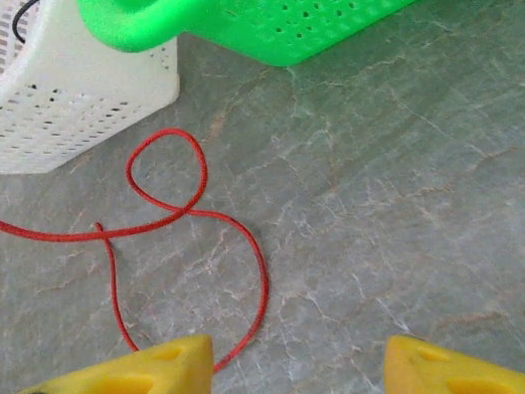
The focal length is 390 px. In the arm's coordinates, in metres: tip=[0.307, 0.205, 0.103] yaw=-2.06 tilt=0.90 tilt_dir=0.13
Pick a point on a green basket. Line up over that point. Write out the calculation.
Green basket: at (278, 16)
Where the gripper would land: (422, 331)
Error right in the image ≈ -0.032 m
Error up in the image ≈ 0.129 m
Image right, in the arm's axes = (cos(yaw), sin(yaw)) = (cos(-2.06), sin(-2.06)) = (-0.470, -0.883)
Image up, in the arm's axes = (-sin(yaw), cos(yaw)) = (0.883, -0.470)
Move = error right × image right + error up × image up = -0.032 × (-0.470, -0.883) + 0.129 × (0.883, -0.470) = (0.129, -0.032) m
Goal = tip + move = (0.307, 0.205) + (0.129, -0.032) = (0.436, 0.173) m
Length of the move = √(0.129² + (-0.032)²) = 0.133 m
Lined up before the move (within 0.02 m)? 0.133 ≥ 0.02, so no
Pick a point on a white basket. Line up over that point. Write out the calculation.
White basket: at (51, 96)
Where the gripper would land: (422, 331)
Error right in the image ≈ -0.171 m
Error up in the image ≈ 0.124 m
Image right, in the arm's axes = (cos(yaw), sin(yaw)) = (cos(-2.06), sin(-2.06)) = (-0.470, -0.883)
Image up, in the arm's axes = (-sin(yaw), cos(yaw)) = (0.883, -0.470)
Move = error right × image right + error up × image up = -0.171 × (-0.470, -0.883) + 0.124 × (0.883, -0.470) = (0.190, 0.093) m
Goal = tip + move = (0.307, 0.205) + (0.190, 0.093) = (0.497, 0.298) m
Length of the move = √(0.190² + 0.093²) = 0.212 m
Lined up before the move (within 0.02 m)? 0.212 ≥ 0.02, so no
